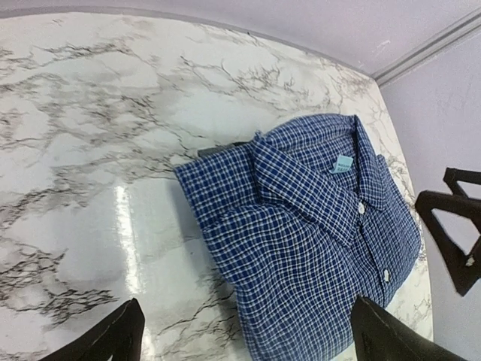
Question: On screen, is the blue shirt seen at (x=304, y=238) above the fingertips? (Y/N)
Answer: Y

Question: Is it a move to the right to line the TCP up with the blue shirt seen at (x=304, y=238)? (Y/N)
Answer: Y

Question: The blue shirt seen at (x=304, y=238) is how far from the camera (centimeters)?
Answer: Approximately 18 cm

